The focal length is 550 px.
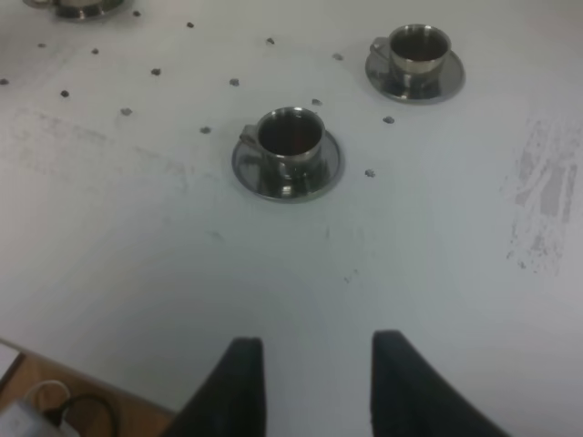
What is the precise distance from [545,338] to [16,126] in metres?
0.48

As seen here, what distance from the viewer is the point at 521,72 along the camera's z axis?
0.54m

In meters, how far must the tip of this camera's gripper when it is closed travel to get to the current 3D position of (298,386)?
0.25

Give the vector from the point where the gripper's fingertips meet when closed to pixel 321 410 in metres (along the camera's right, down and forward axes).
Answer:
(0.015, 0.088, 0.229)

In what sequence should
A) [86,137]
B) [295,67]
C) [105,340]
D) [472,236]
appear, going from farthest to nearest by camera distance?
[295,67] → [86,137] → [472,236] → [105,340]

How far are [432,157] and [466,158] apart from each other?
0.03 m

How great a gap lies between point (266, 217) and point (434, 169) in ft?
0.49

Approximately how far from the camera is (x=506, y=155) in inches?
18.80

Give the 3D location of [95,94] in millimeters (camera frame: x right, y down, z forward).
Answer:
(-191, -126, 544)

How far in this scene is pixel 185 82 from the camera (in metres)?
0.55

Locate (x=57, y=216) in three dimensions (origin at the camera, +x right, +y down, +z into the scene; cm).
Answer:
(-18.9, -0.5, 45.3)

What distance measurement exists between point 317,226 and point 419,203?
8.6 centimetres

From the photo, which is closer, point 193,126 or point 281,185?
point 281,185

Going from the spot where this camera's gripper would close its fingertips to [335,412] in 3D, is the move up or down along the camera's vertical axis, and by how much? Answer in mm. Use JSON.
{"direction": "down", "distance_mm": 89}

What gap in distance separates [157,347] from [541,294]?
0.896 ft

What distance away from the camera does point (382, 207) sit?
44.7cm

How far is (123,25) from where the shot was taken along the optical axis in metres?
0.61

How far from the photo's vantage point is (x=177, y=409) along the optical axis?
353mm

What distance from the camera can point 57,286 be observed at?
411mm

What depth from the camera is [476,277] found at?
0.41 m

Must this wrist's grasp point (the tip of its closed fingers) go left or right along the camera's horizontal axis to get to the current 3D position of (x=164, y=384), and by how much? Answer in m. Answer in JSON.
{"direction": "left", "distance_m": 0.087}

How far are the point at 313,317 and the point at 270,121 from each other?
6.63 inches

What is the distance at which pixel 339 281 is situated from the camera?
0.41 metres

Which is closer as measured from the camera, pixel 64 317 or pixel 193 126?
pixel 64 317

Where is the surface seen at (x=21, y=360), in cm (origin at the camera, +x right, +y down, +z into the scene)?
(-18.2, 9.4, 37.8)

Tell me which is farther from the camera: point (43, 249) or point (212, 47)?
point (212, 47)

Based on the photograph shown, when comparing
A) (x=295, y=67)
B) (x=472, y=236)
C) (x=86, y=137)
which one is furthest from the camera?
(x=295, y=67)
